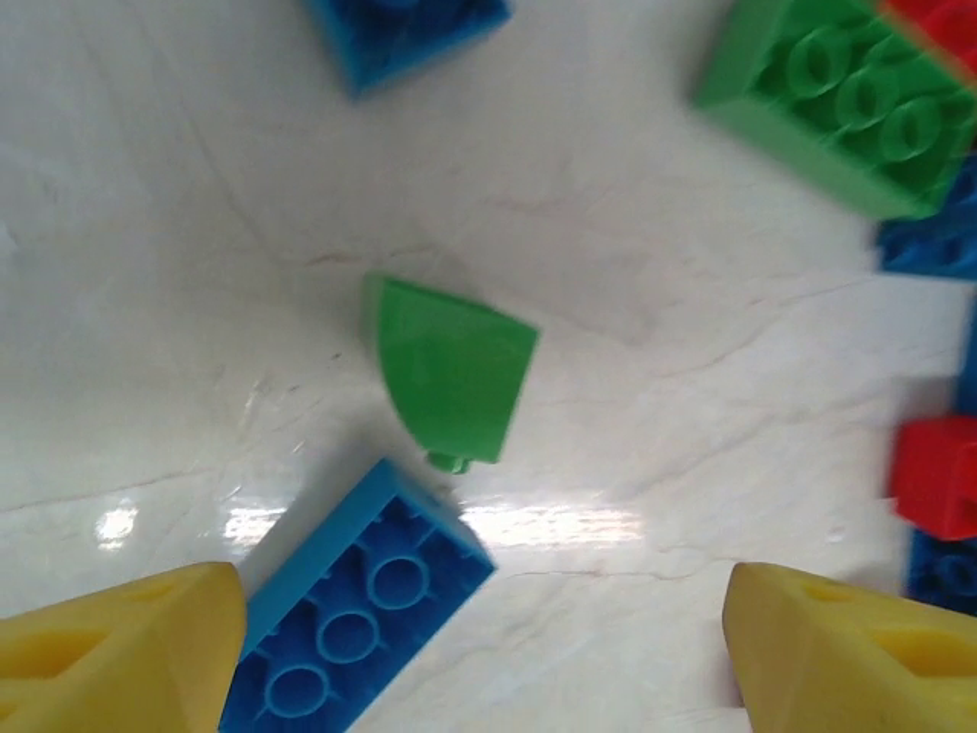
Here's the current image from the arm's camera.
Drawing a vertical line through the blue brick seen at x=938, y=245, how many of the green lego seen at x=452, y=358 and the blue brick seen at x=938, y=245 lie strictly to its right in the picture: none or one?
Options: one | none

none

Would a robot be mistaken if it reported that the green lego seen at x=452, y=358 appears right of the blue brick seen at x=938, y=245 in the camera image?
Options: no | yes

yes

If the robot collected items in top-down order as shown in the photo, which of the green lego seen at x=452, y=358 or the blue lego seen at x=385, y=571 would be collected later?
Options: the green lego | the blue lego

the blue lego

